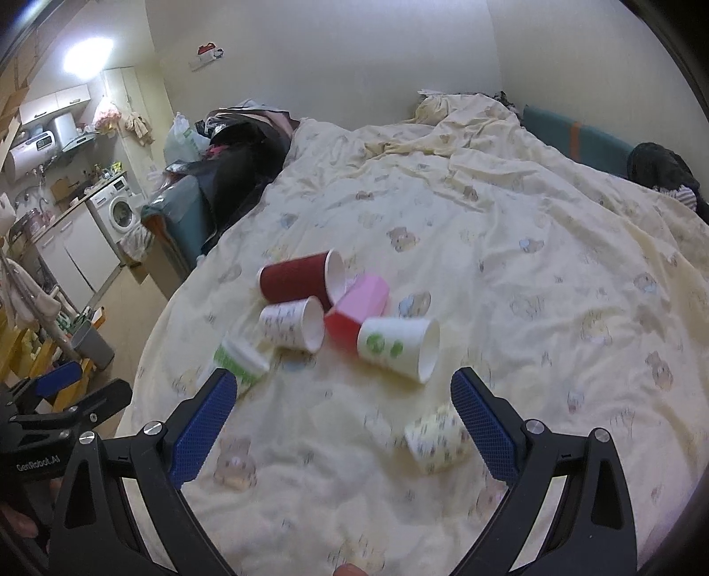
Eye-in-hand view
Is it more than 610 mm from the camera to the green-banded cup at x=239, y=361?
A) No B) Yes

A

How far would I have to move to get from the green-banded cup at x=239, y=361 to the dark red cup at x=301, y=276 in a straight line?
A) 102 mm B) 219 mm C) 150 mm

C

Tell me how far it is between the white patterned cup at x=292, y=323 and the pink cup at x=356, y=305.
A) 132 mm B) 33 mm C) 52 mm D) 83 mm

D

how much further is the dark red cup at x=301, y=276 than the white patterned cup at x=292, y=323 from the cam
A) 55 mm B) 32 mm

A

